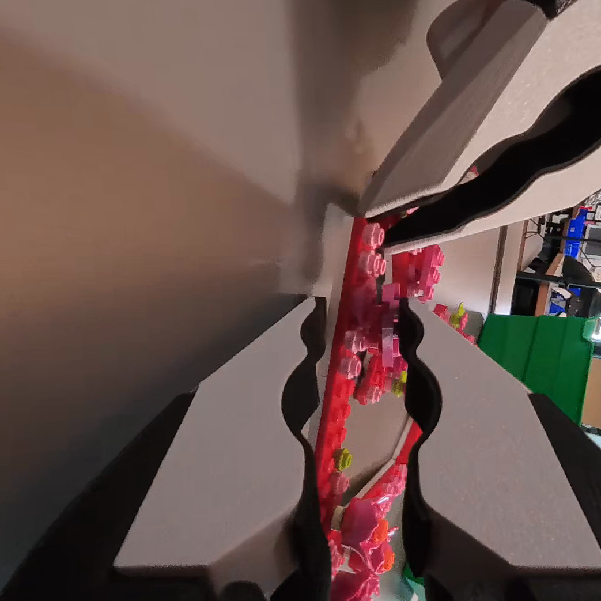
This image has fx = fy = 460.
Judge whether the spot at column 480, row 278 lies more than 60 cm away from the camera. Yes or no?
no
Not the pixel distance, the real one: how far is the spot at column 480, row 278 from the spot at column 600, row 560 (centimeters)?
37.4 cm
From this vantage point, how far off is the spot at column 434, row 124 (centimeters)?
12.1 cm
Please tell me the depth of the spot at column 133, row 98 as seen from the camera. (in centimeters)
9.3 cm
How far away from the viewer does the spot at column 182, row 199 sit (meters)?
0.105 m
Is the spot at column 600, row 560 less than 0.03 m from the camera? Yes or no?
no
